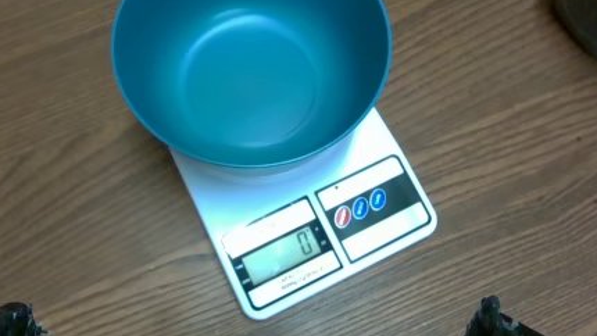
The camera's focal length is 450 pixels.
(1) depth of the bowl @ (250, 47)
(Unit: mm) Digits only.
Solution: 336
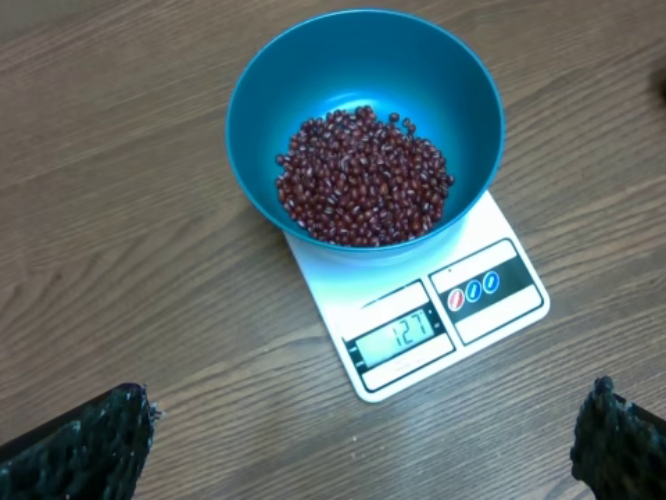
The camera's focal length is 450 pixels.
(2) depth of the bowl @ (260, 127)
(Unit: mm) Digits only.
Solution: 310
